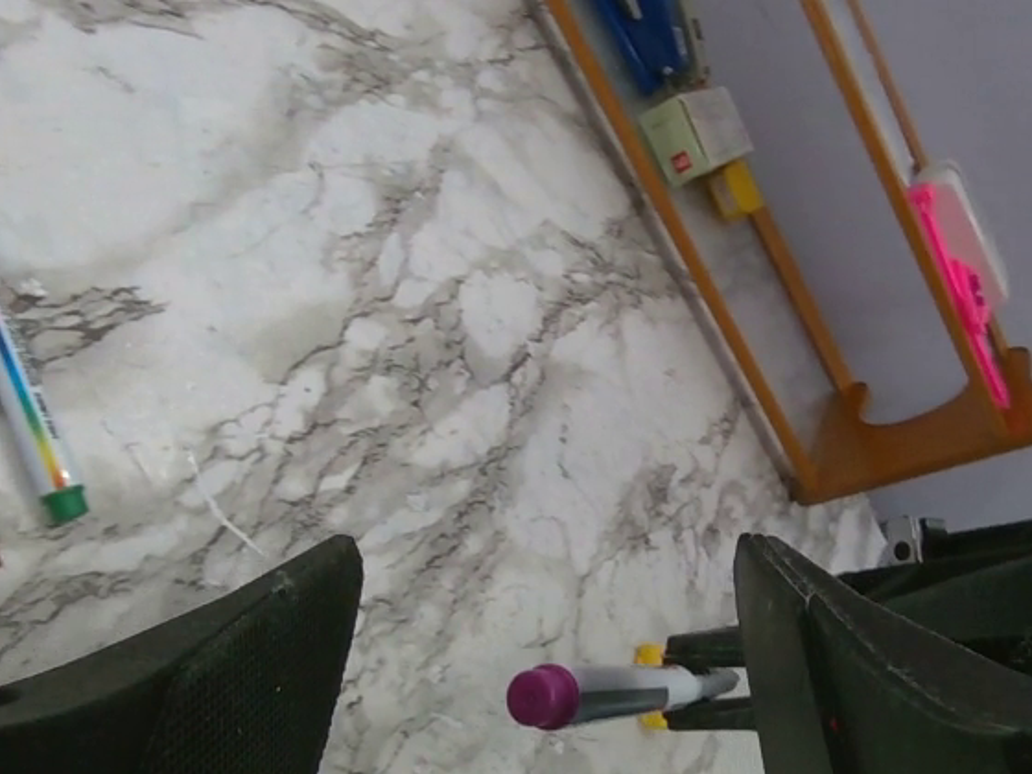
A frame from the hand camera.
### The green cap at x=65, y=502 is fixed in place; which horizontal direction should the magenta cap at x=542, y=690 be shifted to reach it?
Left.

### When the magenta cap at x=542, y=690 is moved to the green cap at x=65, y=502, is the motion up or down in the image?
Up.

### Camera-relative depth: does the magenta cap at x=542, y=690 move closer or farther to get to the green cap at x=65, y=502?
Farther.

